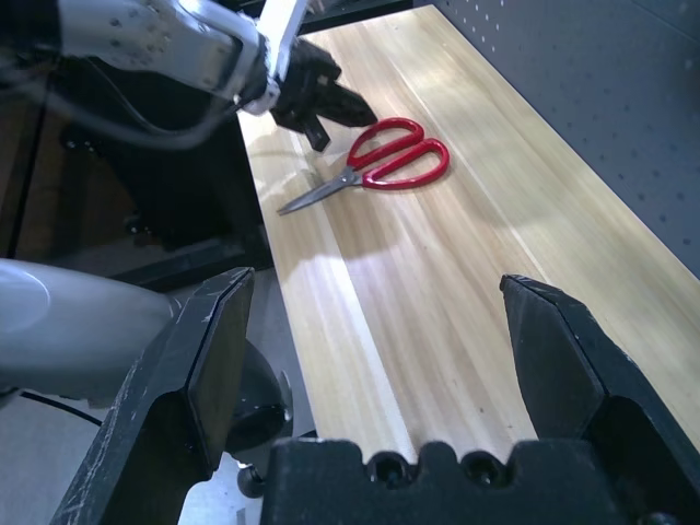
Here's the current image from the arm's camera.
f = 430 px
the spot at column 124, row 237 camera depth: 1.153 m
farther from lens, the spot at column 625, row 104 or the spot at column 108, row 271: the spot at column 108, row 271
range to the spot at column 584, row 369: 0.085 m
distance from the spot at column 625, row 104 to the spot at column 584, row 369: 0.325 m
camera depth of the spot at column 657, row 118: 0.304 m
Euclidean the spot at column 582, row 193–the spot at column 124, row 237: 1.117 m
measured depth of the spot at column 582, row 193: 0.364 m
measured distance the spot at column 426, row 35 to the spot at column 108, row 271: 0.941 m
